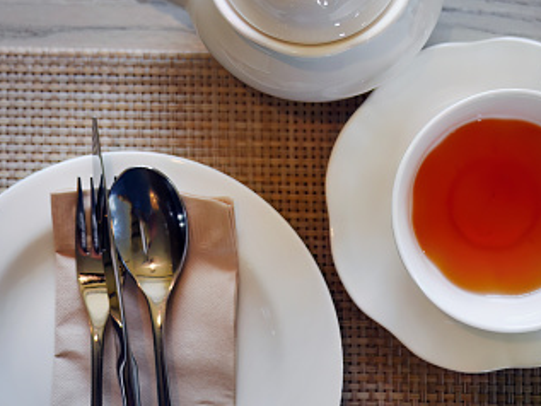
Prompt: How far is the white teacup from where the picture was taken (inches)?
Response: It's about 24 inches away.

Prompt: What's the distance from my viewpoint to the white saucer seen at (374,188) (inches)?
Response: Roughly 24 inches from the viewpoint.

